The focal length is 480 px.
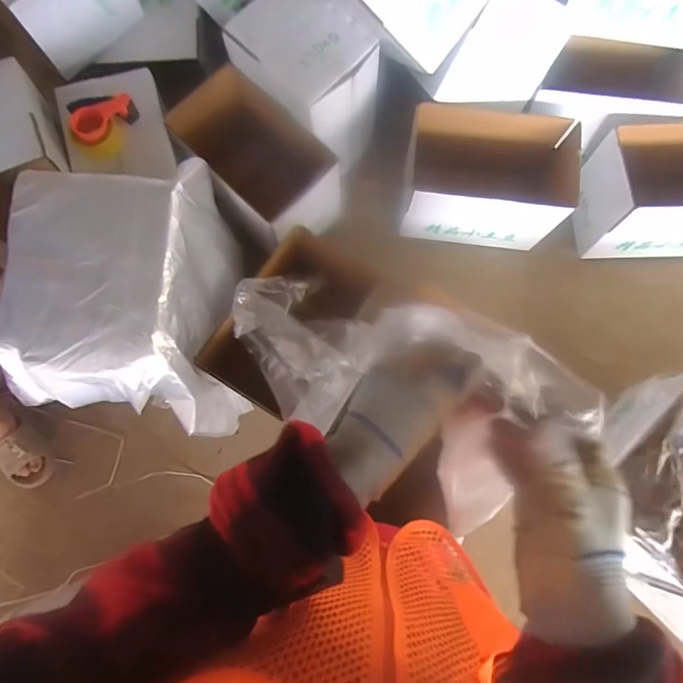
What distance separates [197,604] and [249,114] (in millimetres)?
1447

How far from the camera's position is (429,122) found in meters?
1.206

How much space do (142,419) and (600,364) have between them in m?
1.258

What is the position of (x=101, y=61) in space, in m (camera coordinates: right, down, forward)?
(-0.671, -0.783, 1.339)

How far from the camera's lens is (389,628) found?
0.358 m

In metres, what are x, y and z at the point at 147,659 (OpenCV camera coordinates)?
(-0.117, 0.192, 0.289)

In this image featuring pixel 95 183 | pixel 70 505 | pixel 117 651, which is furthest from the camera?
pixel 70 505

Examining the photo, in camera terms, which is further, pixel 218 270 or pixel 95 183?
pixel 218 270

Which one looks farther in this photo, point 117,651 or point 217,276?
point 217,276

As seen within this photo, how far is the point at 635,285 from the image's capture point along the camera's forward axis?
1354 millimetres

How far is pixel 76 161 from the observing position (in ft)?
3.888

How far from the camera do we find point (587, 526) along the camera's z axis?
0.264m

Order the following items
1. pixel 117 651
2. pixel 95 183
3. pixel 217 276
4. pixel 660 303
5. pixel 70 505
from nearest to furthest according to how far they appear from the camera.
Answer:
1. pixel 117 651
2. pixel 95 183
3. pixel 217 276
4. pixel 70 505
5. pixel 660 303

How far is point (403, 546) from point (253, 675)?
0.892ft

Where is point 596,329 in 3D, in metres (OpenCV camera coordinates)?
(0.733, -0.035, 1.377)

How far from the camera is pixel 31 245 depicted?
34.17 inches

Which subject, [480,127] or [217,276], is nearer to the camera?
[217,276]

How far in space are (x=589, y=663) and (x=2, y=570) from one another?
145.5 centimetres

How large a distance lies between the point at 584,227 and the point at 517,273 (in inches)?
8.34

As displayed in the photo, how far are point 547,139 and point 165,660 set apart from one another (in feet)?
4.363

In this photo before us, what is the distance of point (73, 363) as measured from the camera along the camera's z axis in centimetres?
81.4

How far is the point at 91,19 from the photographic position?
49.06 inches

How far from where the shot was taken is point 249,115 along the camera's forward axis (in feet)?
4.777
